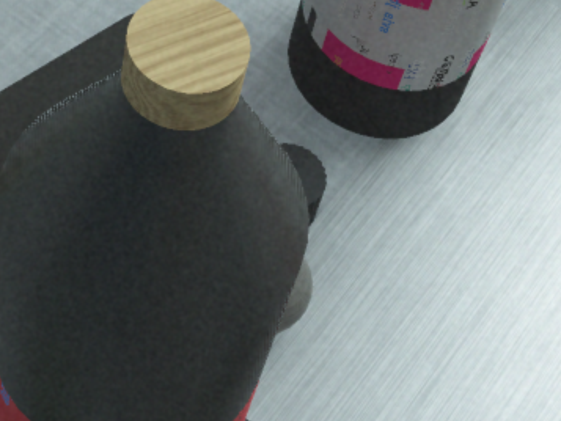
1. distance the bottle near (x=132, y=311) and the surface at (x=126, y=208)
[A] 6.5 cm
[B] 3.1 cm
[B]
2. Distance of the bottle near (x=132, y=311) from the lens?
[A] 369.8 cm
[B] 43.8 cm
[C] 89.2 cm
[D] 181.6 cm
[B]
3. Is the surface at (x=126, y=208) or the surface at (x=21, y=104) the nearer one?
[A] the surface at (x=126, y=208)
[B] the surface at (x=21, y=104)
[A]
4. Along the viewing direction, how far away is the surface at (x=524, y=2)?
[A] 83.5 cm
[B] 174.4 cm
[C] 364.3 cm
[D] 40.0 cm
[A]
